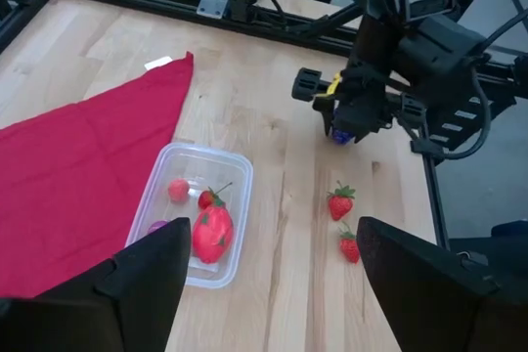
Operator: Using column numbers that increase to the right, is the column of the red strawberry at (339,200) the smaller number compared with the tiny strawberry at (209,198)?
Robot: no
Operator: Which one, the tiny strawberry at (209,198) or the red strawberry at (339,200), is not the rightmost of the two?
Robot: the tiny strawberry
